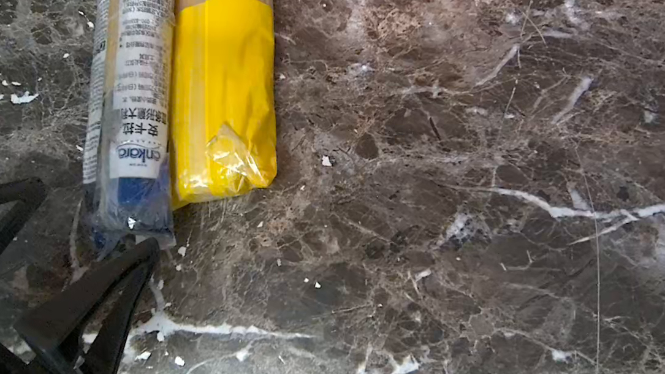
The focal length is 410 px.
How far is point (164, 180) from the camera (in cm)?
25.6
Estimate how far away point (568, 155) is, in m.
0.28
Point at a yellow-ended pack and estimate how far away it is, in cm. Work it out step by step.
Position in the image: (222, 59)
Edges: (177, 15), (272, 15)
Size in the image = 272 - 177 = 95 px
Real size ≈ 6.6 cm
Depth = focal length · real size / size in the image = 410 · 6.6 / 95 = 28.5 cm
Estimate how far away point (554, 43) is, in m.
0.30
